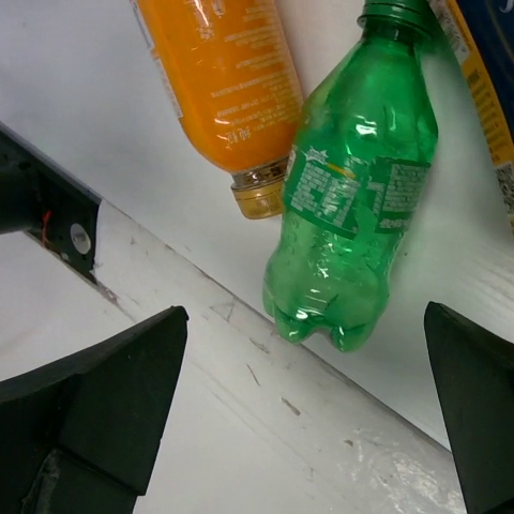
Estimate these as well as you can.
Q1. The arm sets a ruler down so it separates the green bottle at column 366, row 136 from the orange-filled bottle at column 222, row 56. Which side of the ruler is the orange-filled bottle at column 222, row 56 on in the image, left or right?
A1. Left.

Q2. If the items were listed from top to bottom as they appear in the image, would the orange-filled bottle at column 222, row 56 come after the green bottle at column 366, row 136?
A2. No.

